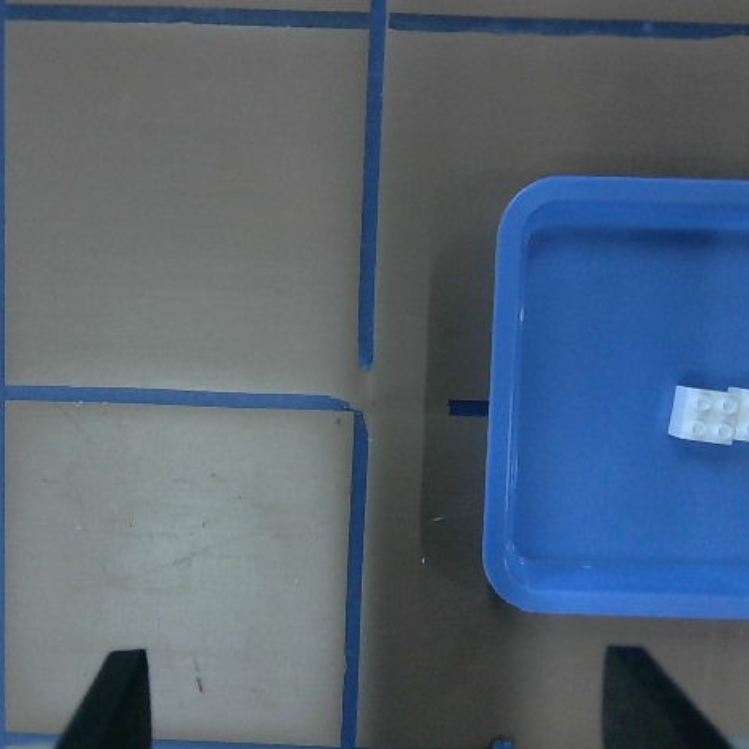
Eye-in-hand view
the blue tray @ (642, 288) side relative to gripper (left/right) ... right
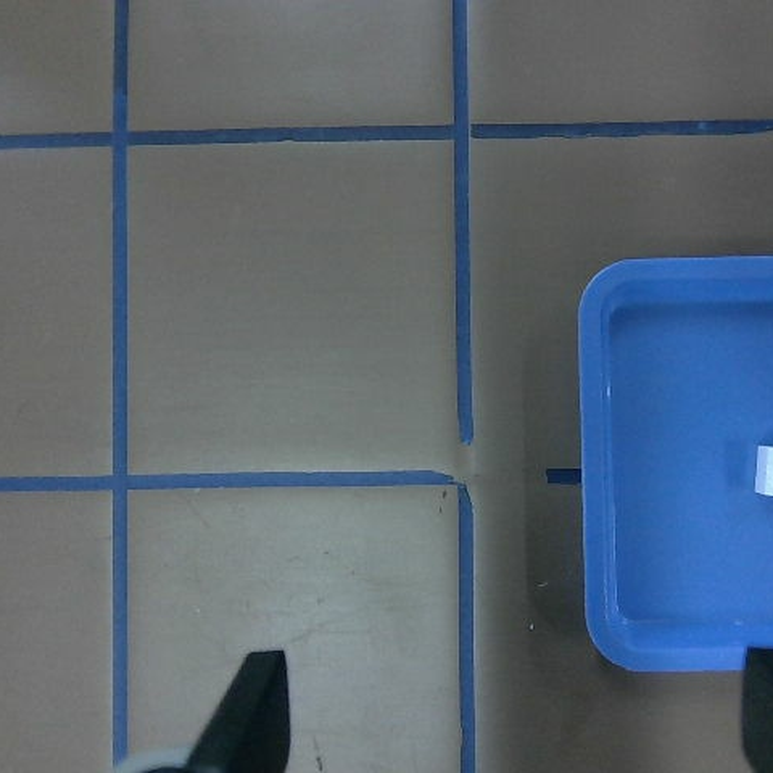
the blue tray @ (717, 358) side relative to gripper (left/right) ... right
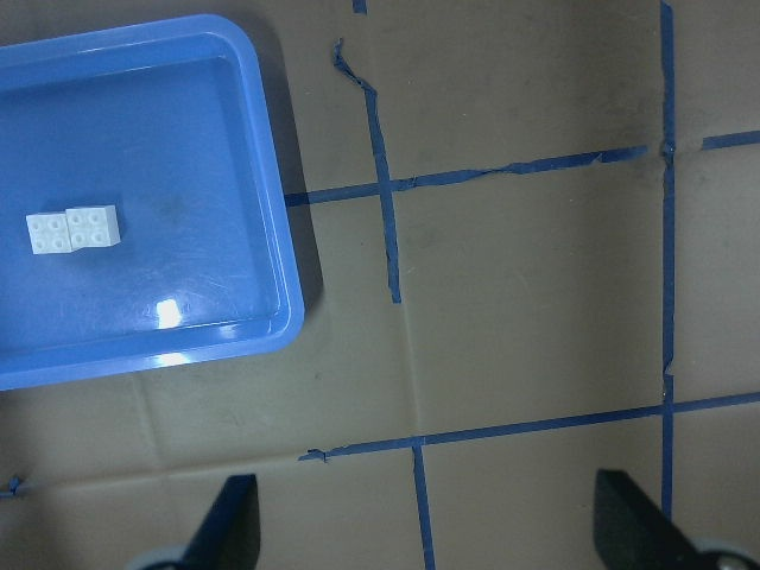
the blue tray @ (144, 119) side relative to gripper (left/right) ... left
